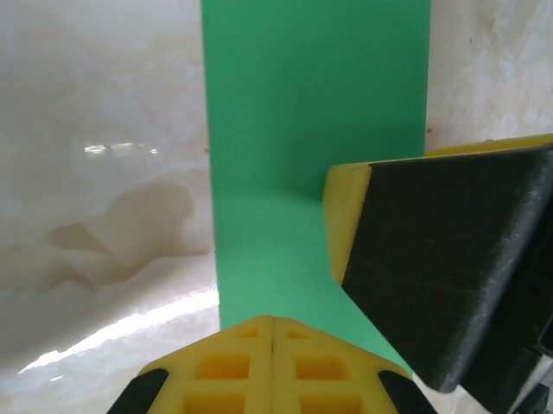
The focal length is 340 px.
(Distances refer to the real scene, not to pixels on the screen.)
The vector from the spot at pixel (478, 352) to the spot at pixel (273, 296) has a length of 0.077 m.
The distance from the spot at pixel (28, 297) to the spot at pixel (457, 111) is 0.211 m.
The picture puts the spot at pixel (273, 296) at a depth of 0.134 m.
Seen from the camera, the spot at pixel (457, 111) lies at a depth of 0.189 m.
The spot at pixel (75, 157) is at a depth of 0.087 m.
